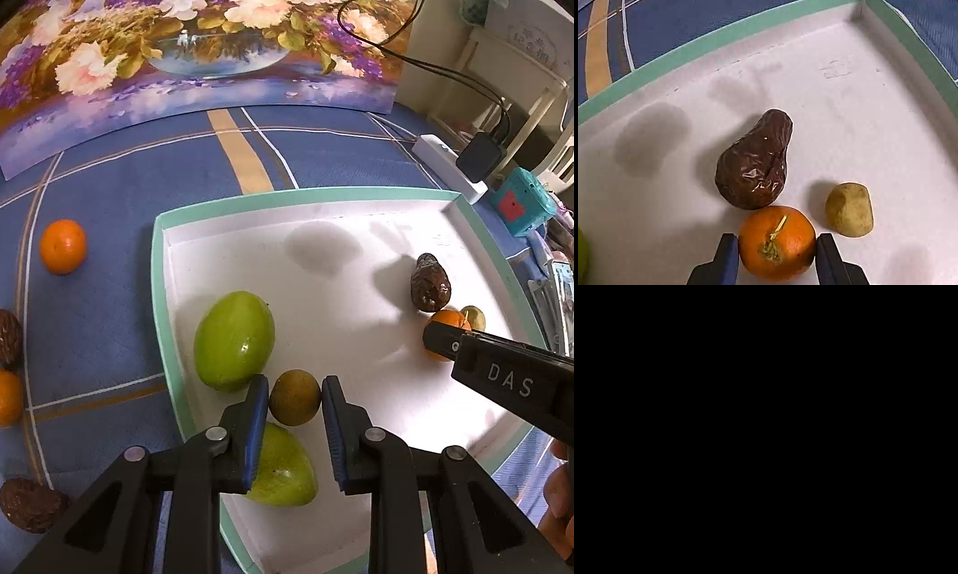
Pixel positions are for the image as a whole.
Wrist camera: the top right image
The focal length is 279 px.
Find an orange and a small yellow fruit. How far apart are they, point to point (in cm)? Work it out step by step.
Orange: at (775, 242), depth ≈ 11.0 cm
Small yellow fruit: at (849, 209), depth ≈ 12.1 cm
Offset across the image ≈ 3.5 cm
Depth offset = 12.1 - 11.0 = 1.1 cm
Distance = √(offset across the image² + depth offset²) = √(3.5² + 1.1²) = 3.7 cm
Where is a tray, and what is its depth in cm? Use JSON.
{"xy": [881, 101], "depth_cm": 15.8}
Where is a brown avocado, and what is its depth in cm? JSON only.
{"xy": [754, 164], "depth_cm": 12.1}
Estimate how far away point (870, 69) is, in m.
0.165
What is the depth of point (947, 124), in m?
0.143
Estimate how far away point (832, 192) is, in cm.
13.1
